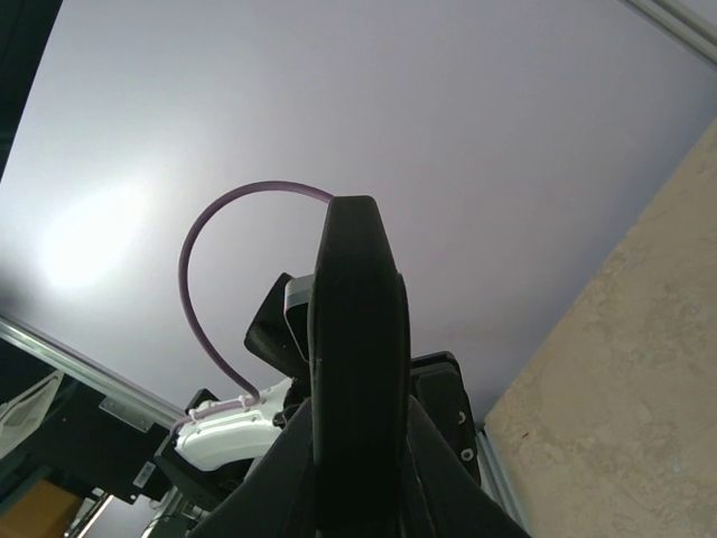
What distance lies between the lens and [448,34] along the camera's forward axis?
0.67 meters

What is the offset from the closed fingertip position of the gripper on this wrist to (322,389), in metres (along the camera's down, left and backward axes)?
(-0.017, 0.005, 0.039)

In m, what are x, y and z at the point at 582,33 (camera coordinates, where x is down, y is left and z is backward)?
(-0.359, -0.343, -0.667)

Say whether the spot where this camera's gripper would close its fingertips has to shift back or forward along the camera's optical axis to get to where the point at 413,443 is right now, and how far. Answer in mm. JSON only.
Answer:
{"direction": "back", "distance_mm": 23}

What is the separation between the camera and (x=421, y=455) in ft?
0.22

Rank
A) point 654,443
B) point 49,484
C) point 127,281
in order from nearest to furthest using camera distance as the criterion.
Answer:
1. point 654,443
2. point 127,281
3. point 49,484

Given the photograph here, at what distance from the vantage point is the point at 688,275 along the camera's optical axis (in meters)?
0.53

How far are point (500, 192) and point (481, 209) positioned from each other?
4.1 cm

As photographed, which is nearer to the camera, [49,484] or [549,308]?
[549,308]

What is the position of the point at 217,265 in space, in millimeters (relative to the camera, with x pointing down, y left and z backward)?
(-3, 249, -776)

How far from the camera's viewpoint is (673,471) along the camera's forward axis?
1.367ft

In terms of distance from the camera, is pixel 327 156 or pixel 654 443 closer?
pixel 654 443

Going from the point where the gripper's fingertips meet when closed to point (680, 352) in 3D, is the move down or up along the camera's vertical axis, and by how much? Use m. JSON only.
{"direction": "down", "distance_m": 0.062}

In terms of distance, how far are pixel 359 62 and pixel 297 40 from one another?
0.333 ft

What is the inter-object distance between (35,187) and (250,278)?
40.4cm

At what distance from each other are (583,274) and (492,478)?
0.37 m

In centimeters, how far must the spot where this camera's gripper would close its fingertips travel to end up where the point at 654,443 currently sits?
49.2

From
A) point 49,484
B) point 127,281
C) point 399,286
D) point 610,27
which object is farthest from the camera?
point 49,484

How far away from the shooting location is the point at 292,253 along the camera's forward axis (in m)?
0.76

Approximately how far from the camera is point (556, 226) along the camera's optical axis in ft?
2.43

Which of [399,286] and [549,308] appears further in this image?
[549,308]

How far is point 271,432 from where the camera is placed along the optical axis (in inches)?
15.83

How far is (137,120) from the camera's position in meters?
0.72

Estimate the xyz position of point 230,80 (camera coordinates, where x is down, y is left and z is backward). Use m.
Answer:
(-0.299, 0.206, -0.699)

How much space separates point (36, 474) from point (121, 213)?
16.912ft

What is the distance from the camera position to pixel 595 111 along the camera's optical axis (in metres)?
0.69

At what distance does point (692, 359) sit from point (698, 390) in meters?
0.04
